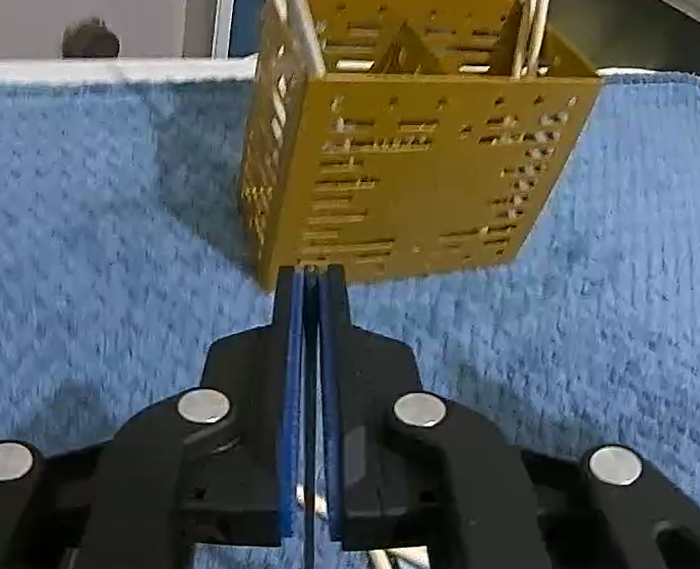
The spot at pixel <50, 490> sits 2.8 inches from the camera.
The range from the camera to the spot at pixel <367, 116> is 9.5 inches.
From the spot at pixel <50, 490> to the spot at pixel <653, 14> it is 47.5 inches.
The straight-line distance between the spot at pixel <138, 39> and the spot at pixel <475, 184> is 45.2 inches.
